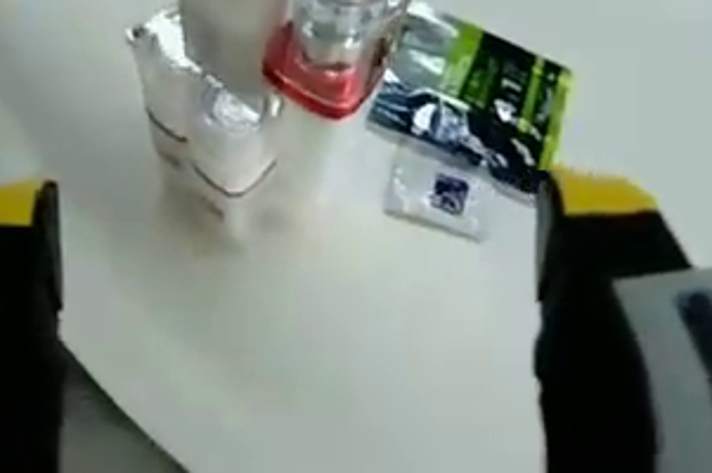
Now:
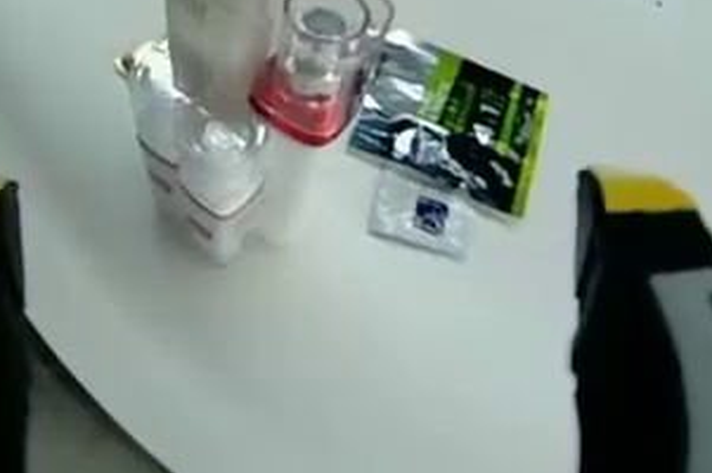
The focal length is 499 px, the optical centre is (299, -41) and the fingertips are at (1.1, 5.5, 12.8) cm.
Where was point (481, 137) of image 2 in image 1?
[502, 113]
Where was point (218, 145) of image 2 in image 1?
[230, 118]
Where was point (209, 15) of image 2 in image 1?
out of view
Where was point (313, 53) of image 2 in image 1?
[333, 16]
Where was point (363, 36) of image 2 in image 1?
[385, 1]
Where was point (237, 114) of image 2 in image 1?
[250, 85]
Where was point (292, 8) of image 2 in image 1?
out of view
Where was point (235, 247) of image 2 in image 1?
[246, 226]
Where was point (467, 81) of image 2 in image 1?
[488, 55]
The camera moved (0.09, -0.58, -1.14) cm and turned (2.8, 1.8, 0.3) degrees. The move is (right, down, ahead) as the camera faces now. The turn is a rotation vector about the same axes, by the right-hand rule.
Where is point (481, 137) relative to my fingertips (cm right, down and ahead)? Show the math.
Same point in image 1: (502, 113)
Lens distortion: too large to triangulate
Estimated depth ≈ 30.8 cm
Right of the camera ≈ 12.4 cm
Down from the camera ≈ 12.1 cm
From the fingertips = (right, down, depth) − fingertips = (12.4, 12.1, 30.8) − (1.1, 5.5, 12.8) = (11.3, 6.6, 18.0) cm
Between the fingers? no
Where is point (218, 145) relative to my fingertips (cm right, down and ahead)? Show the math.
Same point in image 1: (230, 118)
Lens distortion: small
Corrected for the turn = (230, 118) rotated by (-2.8, -1.8, -0.3) degrees = (214, 147)
Disparity in x = 214 − 218 = -4 px, too small to triangulate
Estimated depth ≈ 16.2 cm
Right of the camera ≈ -2.8 cm
Down from the camera ≈ 6.4 cm
From the fingertips = (right, down, depth) − fingertips = (-2.8, 6.4, 16.2) − (1.1, 5.5, 12.8) = (-3.9, 0.9, 3.4) cm
Between the fingers? no
